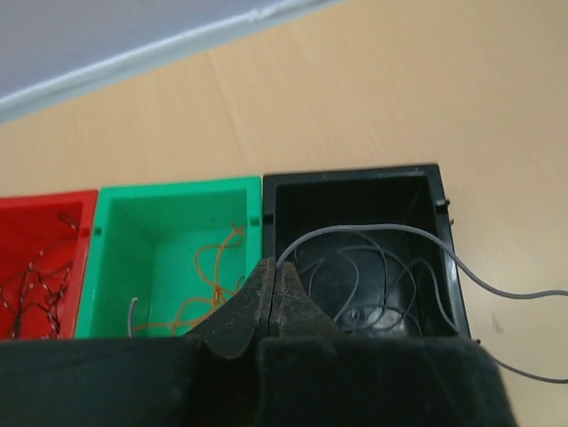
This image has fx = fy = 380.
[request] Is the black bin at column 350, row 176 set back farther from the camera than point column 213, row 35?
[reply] No
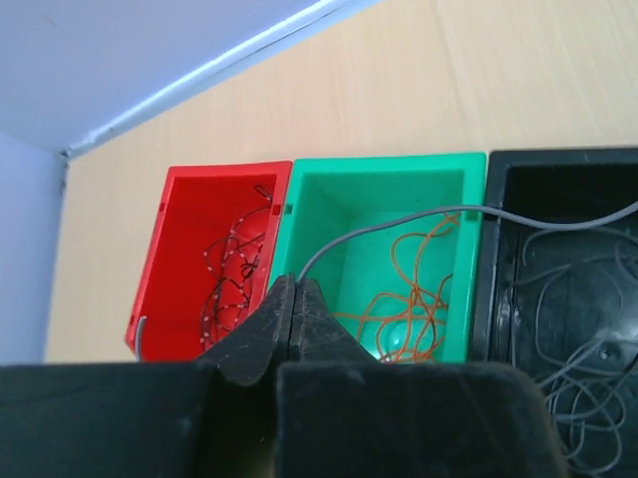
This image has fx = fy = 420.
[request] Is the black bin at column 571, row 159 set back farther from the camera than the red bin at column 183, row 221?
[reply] No
